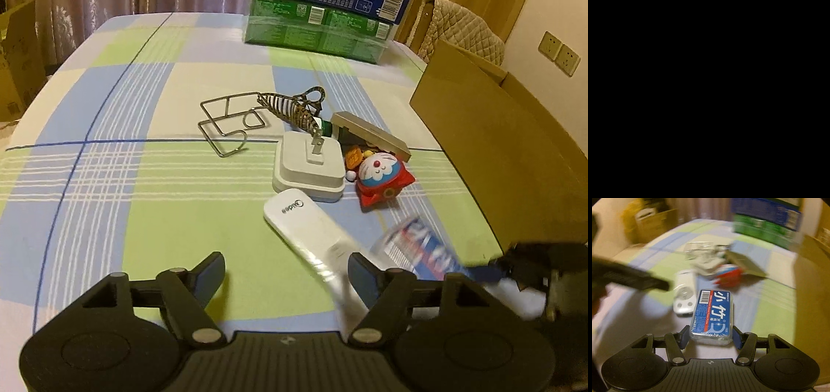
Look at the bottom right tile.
What's the distance from my viewpoint to the blue floss-pick box at [712, 316]? (Unit: millimeters) Answer: 136 millimetres, roughly.
For a two-finger grasp, how wide is the blue floss-pick box at [712, 316]? (Unit: millimeters) Answer: Approximately 50 millimetres.
